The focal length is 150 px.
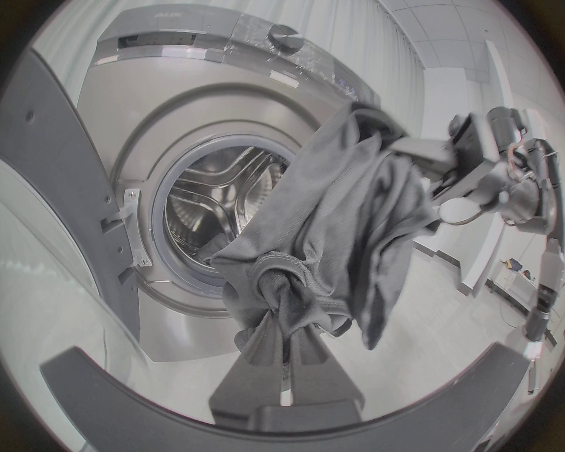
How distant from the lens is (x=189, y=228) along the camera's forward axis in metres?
0.500

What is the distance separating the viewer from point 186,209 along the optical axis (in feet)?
1.529

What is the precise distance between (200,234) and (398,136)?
59.6 cm

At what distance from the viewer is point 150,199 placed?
175 mm

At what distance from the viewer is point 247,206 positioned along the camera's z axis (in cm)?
55.7

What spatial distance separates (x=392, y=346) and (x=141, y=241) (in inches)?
36.33

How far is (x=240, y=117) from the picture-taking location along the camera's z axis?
0.193 metres

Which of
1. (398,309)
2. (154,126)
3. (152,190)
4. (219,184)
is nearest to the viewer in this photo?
(154,126)

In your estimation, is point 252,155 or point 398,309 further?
point 398,309

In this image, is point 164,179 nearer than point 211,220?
Yes

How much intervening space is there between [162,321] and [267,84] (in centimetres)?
48.9

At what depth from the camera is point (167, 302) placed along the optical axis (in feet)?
0.804

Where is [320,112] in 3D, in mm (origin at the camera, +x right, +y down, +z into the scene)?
(67, -202, 231)

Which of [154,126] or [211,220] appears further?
[211,220]

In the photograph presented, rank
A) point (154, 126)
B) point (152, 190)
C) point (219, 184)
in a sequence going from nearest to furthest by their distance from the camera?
point (154, 126)
point (152, 190)
point (219, 184)

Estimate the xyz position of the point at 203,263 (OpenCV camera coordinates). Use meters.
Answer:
(-0.190, 0.089, 0.336)

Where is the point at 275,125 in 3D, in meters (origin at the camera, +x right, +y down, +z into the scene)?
(-0.012, -0.162, 0.221)

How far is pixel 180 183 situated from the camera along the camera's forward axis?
42.1 cm

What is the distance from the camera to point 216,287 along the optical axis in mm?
295

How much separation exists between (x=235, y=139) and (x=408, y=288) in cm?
138.2

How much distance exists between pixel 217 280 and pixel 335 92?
462mm

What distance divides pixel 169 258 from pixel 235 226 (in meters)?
0.343

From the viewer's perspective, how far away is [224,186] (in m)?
0.481
